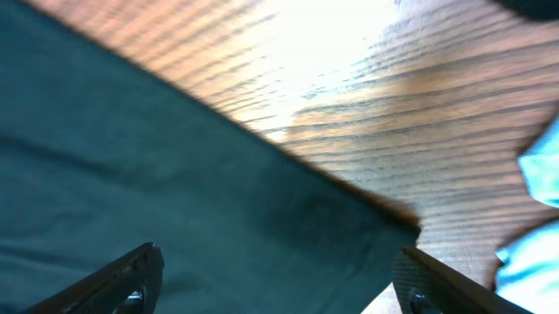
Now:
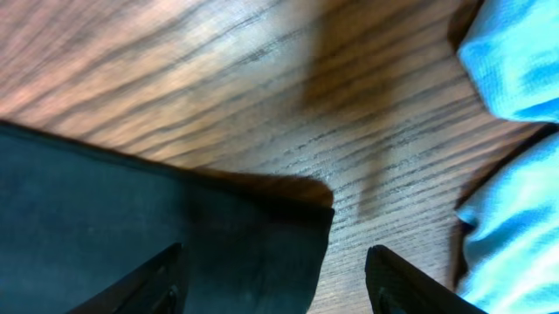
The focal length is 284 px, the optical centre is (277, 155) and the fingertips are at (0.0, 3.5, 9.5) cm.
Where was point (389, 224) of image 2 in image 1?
[448, 249]
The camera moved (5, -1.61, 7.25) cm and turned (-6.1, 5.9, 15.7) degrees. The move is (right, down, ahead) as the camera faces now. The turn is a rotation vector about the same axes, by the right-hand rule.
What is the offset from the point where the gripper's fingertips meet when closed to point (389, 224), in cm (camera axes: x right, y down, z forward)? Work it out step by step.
Match in image 1: (448, 249)
Lens distortion: small
With the camera's turn undone = (448, 249) rotated by (6.1, -5.9, -15.7) degrees = (421, 171)
Parallax in y = 171 - 224 = -53 px
Pixels from centre = 171 - 155 = 16 px
Depth = (focal length * move down - pixels from centre * move ahead) / parallax = (284 * (-1.61) - 16 * 7.25) / (-53) = (-457.24 - 116) / (-53) = -573.24 / (-53) = 10.8 cm
Right of the camera = (x - centre x) * depth / focal length = (389 - 277) * 10.8 / 284 = 4.3 cm
Down from the camera = (y - centre y) * depth / focal length = (224 - 155) * 10.8 / 284 = 2.6 cm
Offset = (right, down, depth) - fingertips = (4.3, 2.6, 10.8) - (0.0, 3.5, 9.5) = (4.3, -0.9, 1.3) cm
Would the fingertips close on that exact spot? no
